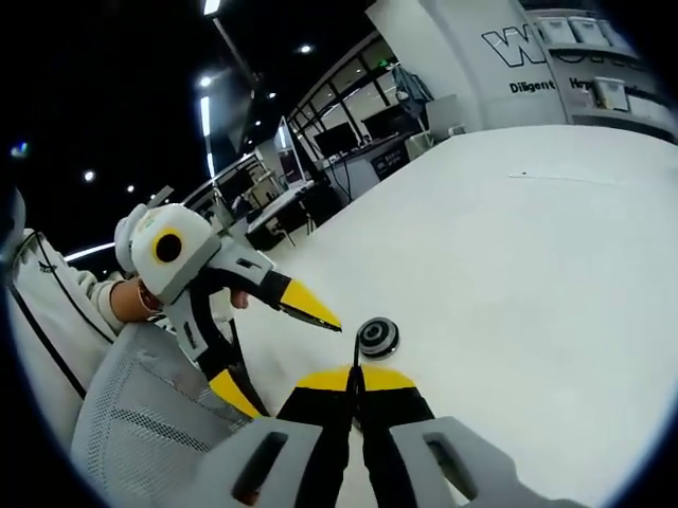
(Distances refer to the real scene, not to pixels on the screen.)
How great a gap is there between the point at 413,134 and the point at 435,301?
2.423 meters

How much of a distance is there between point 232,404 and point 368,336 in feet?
0.454

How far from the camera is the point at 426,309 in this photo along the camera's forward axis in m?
0.226

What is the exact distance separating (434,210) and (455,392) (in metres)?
0.331

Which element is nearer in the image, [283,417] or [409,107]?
[283,417]

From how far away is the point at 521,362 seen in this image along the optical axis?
12.4 centimetres

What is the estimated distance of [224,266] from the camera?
167 mm

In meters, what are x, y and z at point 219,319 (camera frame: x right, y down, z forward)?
(-0.621, 0.286, 0.924)

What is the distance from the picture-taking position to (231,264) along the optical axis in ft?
0.552

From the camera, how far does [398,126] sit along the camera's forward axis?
2303mm

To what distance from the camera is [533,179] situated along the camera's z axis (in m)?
0.302

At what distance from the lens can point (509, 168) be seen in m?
0.380

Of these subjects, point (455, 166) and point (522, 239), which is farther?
point (455, 166)

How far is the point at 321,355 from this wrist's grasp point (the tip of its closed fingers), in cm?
13.5

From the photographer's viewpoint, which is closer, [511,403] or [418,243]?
[511,403]

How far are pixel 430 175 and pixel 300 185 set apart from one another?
16.74 inches

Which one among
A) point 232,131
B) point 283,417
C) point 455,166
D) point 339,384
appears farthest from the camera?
point 232,131

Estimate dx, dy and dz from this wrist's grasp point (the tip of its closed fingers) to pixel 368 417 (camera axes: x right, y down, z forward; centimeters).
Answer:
(0.2, -1.2, -6.7)

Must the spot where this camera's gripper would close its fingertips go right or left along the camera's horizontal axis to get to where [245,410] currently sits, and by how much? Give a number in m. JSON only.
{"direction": "left", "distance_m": 0.072}

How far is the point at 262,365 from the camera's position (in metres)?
0.275

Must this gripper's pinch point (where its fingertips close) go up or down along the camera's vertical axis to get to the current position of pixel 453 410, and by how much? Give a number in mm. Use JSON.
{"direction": "down", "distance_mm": 52}

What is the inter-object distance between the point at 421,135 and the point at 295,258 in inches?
86.17

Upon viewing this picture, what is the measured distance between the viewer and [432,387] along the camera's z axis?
0.502 feet

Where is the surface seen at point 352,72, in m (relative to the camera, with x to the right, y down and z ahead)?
(0.052, -3.242, 2.885)

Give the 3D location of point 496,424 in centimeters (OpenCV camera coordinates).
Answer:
(10.3, 11.6, 9.8)

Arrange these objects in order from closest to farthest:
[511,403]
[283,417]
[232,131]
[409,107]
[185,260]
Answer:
1. [283,417]
2. [511,403]
3. [185,260]
4. [232,131]
5. [409,107]

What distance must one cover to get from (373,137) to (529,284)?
3534 mm
